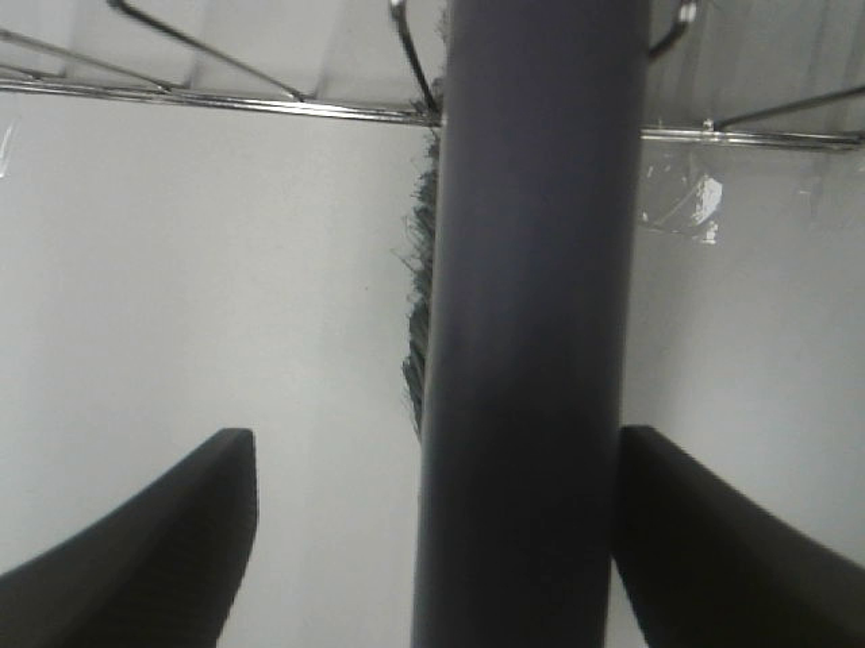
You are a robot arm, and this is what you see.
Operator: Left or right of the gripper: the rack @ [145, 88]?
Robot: Left.
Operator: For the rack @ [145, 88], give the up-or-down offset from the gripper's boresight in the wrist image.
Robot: Up 5.9 centimetres.
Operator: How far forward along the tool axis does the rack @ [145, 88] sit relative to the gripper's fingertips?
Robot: 11.1 centimetres.
